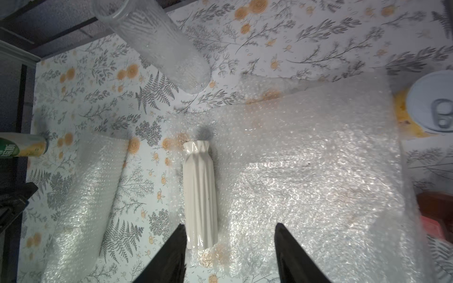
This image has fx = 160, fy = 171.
TCP approach offset of the bubble wrap at (74,248) = 147 mm
TCP approach offset of the white vase = 164 mm
left or right from the gripper to the white vase = left
fingertip-to-bubble wrap at (74,248) lateral offset = left: 337 mm
the bubble wrap at (74,248) vertical displacement from end effector boresight, wrist camera = down: 257 mm
